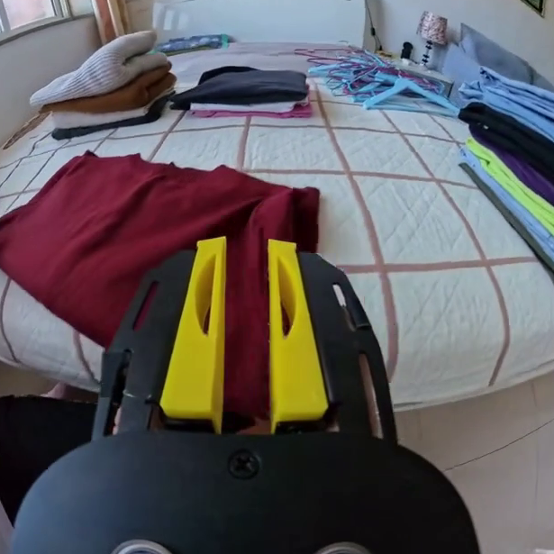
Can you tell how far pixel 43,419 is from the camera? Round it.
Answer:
approximately 8 in
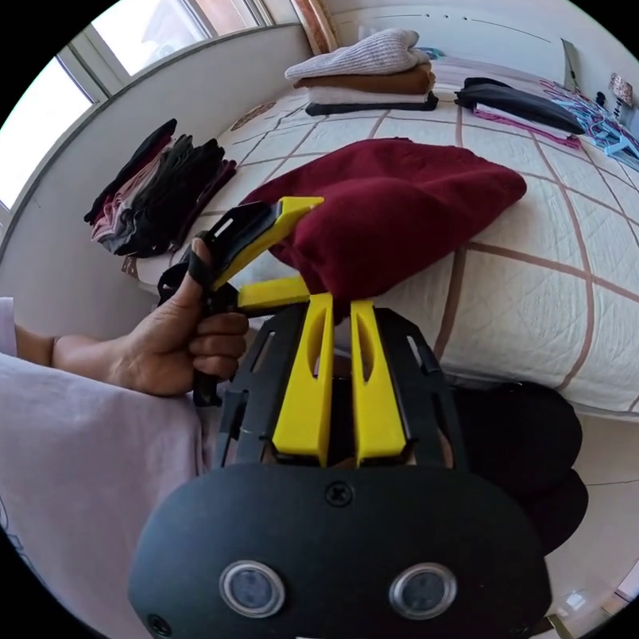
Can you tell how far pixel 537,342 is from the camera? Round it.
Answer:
approximately 7 in
